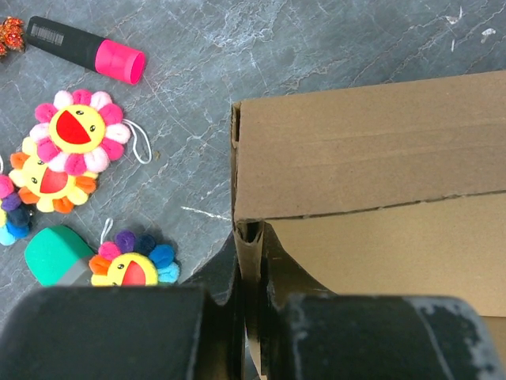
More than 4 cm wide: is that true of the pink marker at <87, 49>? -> no
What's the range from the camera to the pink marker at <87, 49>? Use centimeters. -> 23.9 cm from the camera.
